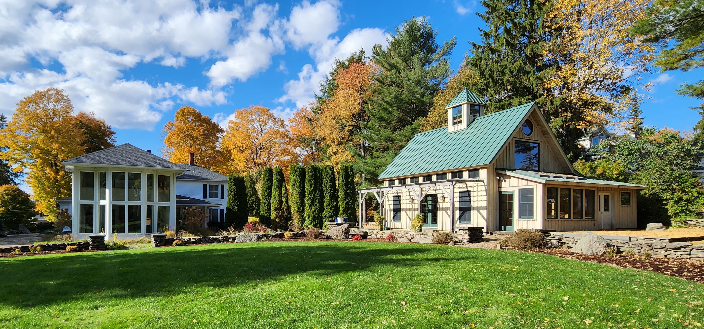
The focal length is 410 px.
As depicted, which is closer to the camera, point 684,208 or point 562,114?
point 684,208

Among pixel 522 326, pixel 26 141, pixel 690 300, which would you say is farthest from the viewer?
pixel 26 141

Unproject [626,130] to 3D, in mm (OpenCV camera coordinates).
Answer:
(15815, -1977, 23375)

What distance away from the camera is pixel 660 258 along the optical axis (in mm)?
11047

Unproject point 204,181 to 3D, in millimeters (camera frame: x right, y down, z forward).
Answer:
(-11143, 1313, 30578)

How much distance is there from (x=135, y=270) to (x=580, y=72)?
24.8 m

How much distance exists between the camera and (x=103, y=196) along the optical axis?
21.4 m

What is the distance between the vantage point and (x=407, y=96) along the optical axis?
105 ft

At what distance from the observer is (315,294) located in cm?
678

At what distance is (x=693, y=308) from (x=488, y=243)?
27.6 ft

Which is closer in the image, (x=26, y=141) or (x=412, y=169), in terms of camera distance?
(x=412, y=169)

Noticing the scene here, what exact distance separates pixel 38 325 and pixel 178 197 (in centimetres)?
2394

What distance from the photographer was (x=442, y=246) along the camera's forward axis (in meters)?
13.3

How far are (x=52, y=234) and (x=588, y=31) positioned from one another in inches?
1334

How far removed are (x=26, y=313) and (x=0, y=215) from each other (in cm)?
2948

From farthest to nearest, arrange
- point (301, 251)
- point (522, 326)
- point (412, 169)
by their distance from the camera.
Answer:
point (412, 169)
point (301, 251)
point (522, 326)

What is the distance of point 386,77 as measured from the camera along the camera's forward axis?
1371 inches

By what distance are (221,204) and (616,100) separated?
27.0m

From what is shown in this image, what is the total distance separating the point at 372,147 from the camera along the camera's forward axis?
36.2 metres

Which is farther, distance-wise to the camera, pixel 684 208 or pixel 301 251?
pixel 684 208

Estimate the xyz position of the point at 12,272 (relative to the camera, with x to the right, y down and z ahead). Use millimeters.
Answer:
(-7472, 2380, 8938)

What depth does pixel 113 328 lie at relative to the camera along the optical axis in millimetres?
5414

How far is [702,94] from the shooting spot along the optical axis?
11109 millimetres
